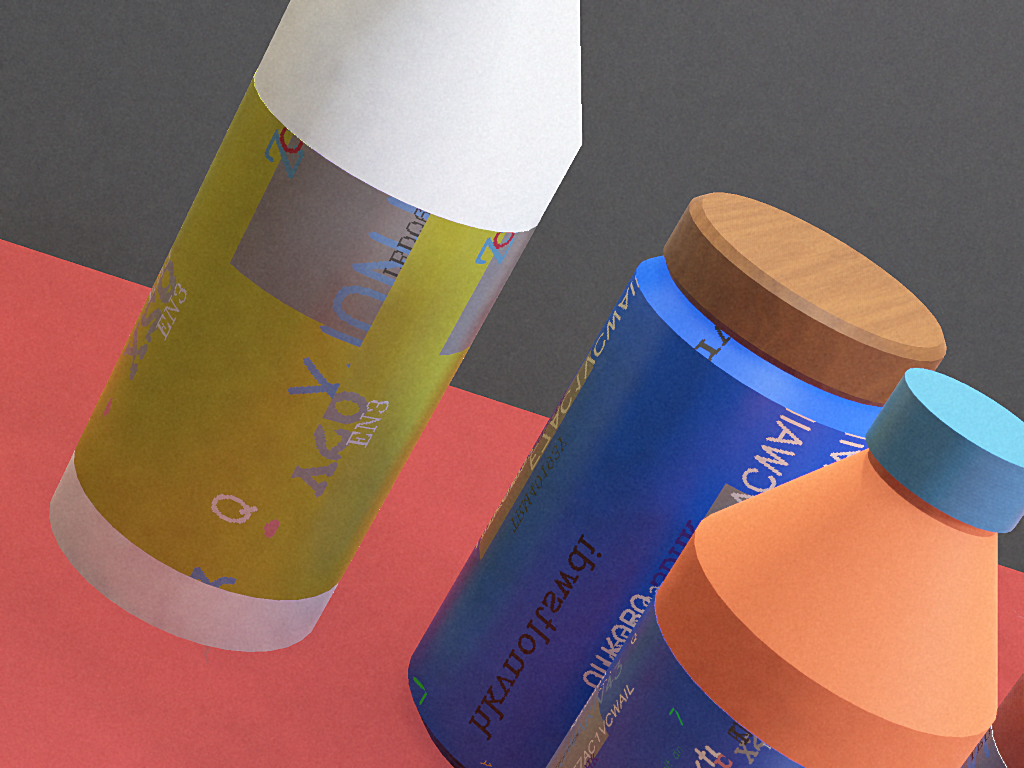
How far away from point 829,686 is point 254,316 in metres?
0.147

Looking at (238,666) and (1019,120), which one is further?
(1019,120)

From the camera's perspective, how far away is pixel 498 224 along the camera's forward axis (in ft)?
1.370

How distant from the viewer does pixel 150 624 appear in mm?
446

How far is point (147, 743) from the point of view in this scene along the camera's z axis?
41.0 cm

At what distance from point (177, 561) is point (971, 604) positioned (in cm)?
17.6

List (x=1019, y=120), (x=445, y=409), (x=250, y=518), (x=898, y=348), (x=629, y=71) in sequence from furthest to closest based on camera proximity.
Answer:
(x=1019, y=120)
(x=629, y=71)
(x=445, y=409)
(x=250, y=518)
(x=898, y=348)

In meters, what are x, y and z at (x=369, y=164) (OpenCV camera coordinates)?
(-0.028, -0.043, 0.404)

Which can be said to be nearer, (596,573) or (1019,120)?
(596,573)

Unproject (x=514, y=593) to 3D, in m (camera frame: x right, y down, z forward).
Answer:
(0.001, 0.045, 0.438)

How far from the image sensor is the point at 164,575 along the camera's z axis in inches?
17.38

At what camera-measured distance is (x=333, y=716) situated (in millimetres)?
450

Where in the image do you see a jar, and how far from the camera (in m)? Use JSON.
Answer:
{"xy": [658, 452], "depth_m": 0.415}

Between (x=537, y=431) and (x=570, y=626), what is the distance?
213mm

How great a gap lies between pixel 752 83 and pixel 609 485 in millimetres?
550

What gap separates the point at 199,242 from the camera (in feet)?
1.403

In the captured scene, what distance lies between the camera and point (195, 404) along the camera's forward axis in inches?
16.87

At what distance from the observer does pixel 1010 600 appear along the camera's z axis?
715mm
